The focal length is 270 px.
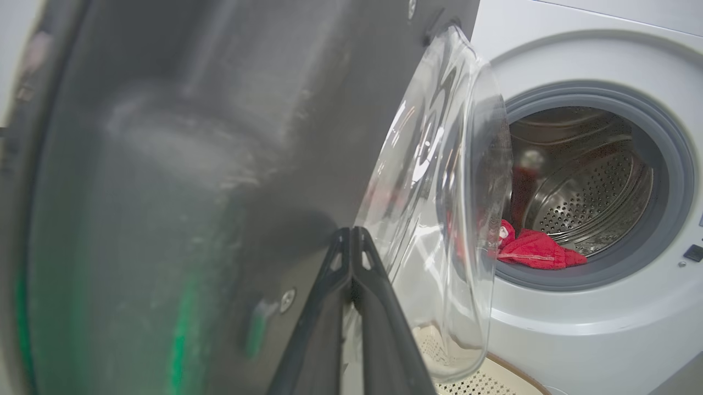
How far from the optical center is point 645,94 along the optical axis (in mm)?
323

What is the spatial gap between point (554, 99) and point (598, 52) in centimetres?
7.1

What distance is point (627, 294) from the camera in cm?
40.2

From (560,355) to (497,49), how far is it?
20.79 inches

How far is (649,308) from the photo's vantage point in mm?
386

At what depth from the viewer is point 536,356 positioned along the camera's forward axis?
490 mm

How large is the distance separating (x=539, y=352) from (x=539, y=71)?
0.484m

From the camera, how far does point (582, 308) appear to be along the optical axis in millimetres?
438

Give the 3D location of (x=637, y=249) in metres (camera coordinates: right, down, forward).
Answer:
(0.450, 0.063, 0.402)

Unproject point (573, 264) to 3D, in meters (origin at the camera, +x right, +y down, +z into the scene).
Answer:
(0.399, 0.098, 0.471)

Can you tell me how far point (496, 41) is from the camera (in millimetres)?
382

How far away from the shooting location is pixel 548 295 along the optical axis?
0.464 m

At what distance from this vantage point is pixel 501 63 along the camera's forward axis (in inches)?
15.29

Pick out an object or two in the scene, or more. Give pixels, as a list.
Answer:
- bowl [439, 208]

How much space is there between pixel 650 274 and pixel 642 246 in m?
0.044
